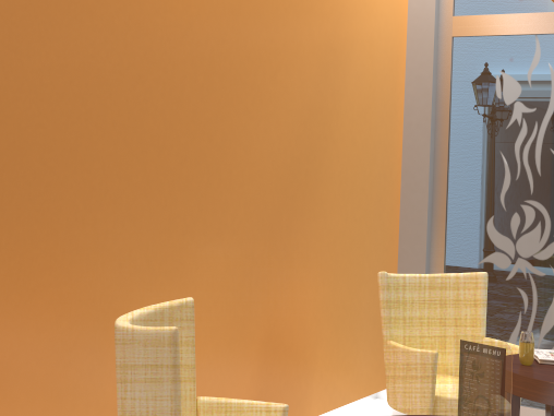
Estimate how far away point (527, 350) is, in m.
4.381
